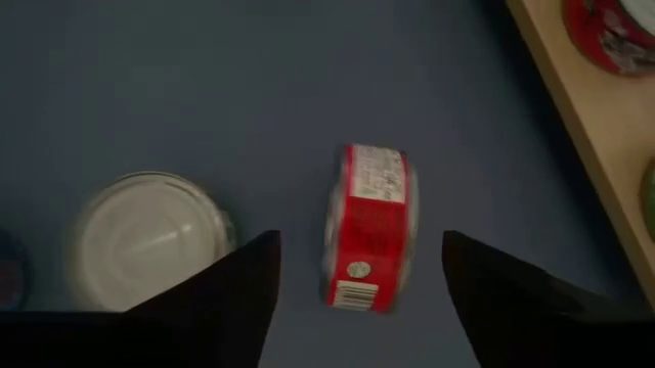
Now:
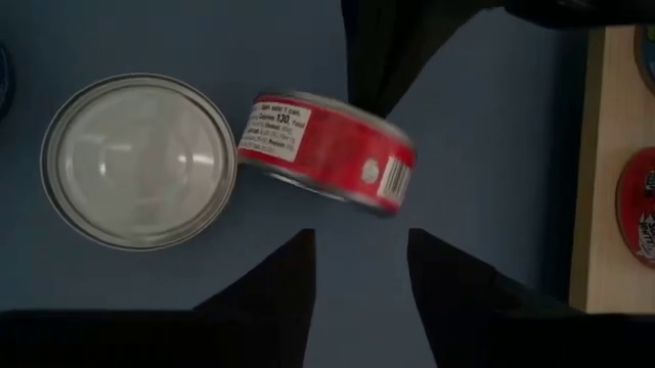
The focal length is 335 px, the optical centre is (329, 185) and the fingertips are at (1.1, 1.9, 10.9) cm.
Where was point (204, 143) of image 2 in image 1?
[186, 213]
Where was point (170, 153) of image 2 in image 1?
[163, 235]
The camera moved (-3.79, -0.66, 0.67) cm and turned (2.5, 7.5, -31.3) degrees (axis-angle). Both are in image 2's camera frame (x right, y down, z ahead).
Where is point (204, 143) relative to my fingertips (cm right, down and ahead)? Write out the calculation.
Match in image 1: (186, 213)
Lens distortion: small
With the camera's turn undone = (186, 213) rotated by (-2.5, -7.5, 31.3) degrees = (136, 133)
Shift in x = 136 - 204 = -68 px
Pixels from centre = 136 - 329 = -193 px
Depth = (focal length × move right - pixels from centre × move ahead) / shift = (335 × (-3.79) - (-193) × 0.67) / (-68) = (-1269.65 - (-129.31)) / (-68) = -1140.34 / (-68) = 16.8 cm
Right of the camera = (x - centre x) × depth / focal length = (204 - 329) × 16.8 / 335 = -6.3 cm
Down from the camera = (y - centre y) × depth / focal length = (143 - 185) × 16.8 / 335 = -2.1 cm
Offset = (right, down, depth) - fingertips = (-6.3, -2.1, 16.8) - (1.1, 1.9, 10.9) = (-7.4, -4.0, 5.9) cm
Would closing now pinch that exact spot? no
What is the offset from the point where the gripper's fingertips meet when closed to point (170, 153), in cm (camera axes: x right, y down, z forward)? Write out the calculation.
Match in image 1: (163, 235)
Lens distortion: small
With the camera's turn undone = (163, 235) rotated by (-2.5, -7.5, 31.3) degrees = (100, 140)
Shift in x = 100 - 170 = -70 px
Pixels from centre = 100 - 329 = -229 px
Depth = (focal length × move right - pixels from centre × move ahead) / shift = (335 × (-3.79) - (-229) × 0.67) / (-70) = (-1269.65 - (-153.43)) / (-70) = -1116.22 / (-70) = 15.9 cm
Right of the camera = (x - centre x) × depth / focal length = (170 - 329) × 15.9 / 335 = -7.5 cm
Down from the camera = (y - centre y) × depth / focal length = (153 - 185) × 15.9 / 335 = -1.5 cm
Offset = (right, down, depth) - fingertips = (-7.5, -1.5, 15.9) - (1.1, 1.9, 10.9) = (-8.6, -3.4, 5.0) cm
Would closing now pinch that exact spot? no
